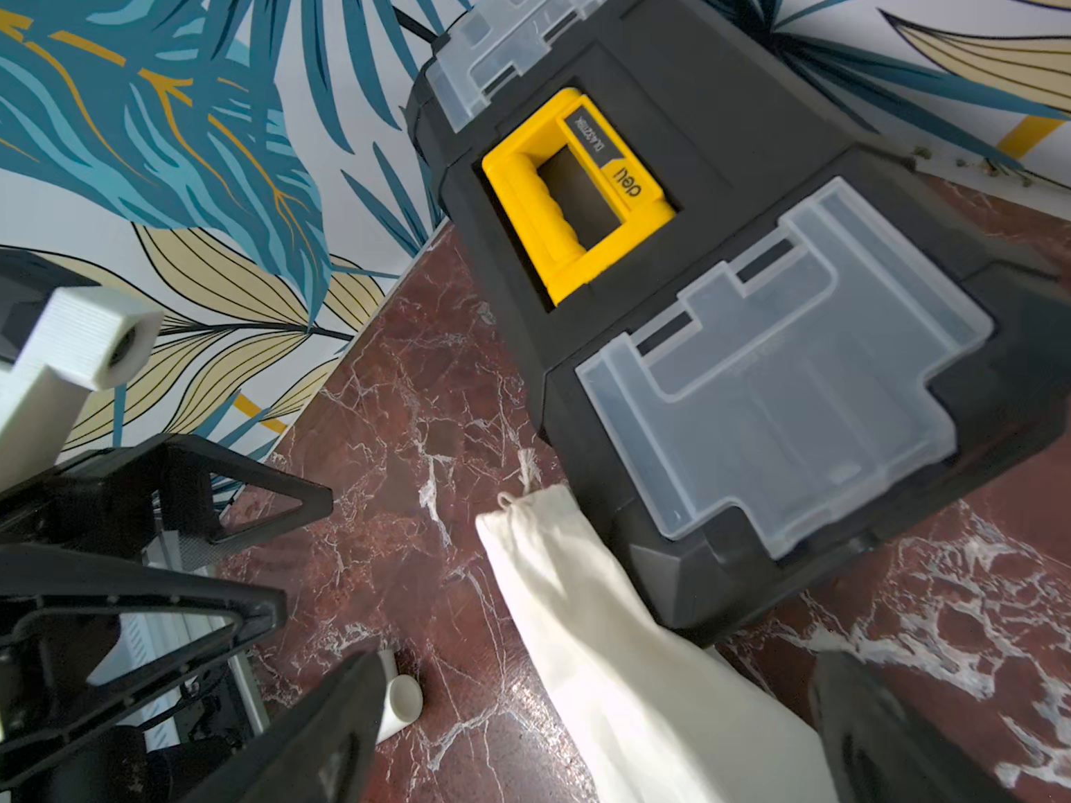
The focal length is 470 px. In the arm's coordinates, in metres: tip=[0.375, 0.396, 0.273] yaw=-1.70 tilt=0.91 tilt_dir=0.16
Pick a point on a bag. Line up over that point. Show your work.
Bag: at (634, 684)
Going straight down, the gripper lands at: (686, 647)
Error right in the image: about -0.016 m
Error up in the image: about -0.010 m
Image right, in the arm's axes = (cos(yaw), sin(yaw)) = (cos(-1.70), sin(-1.70)) = (-0.129, -0.992)
Image up, in the arm's axes = (-sin(yaw), cos(yaw)) = (0.992, -0.129)
Move = error right * image right + error up * image up = -0.016 * (-0.129, -0.992) + (-0.010) * (0.992, -0.129) = (-0.008, 0.017) m
New position = tip + move = (0.375, 0.396) + (-0.008, 0.017) = (0.367, 0.413) m
Length of the move = sqrt((-0.008)^2 + 0.017^2) = 0.019 m
Already lined up (within 0.02 m)? 0.019 < 0.02, so yes
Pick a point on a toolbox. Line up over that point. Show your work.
Toolbox: at (734, 181)
Going straight down, the gripper lands at: (686, 647)
Error right in the image: about 0.039 m
Error up in the image: about 0.176 m
Image right, in the arm's axes = (cos(yaw), sin(yaw)) = (cos(-1.70), sin(-1.70)) = (-0.129, -0.992)
Image up, in the arm's axes = (-sin(yaw), cos(yaw)) = (0.992, -0.129)
Move = error right * image right + error up * image up = 0.039 * (-0.129, -0.992) + 0.176 * (0.992, -0.129) = (0.170, -0.061) m
New position = tip + move = (0.375, 0.396) + (0.170, -0.061) = (0.545, 0.335) m
Length of the move = sqrt(0.170^2 + (-0.061)^2) = 0.181 m
Already lined up (within 0.02 m)? 0.181 >= 0.02, so no
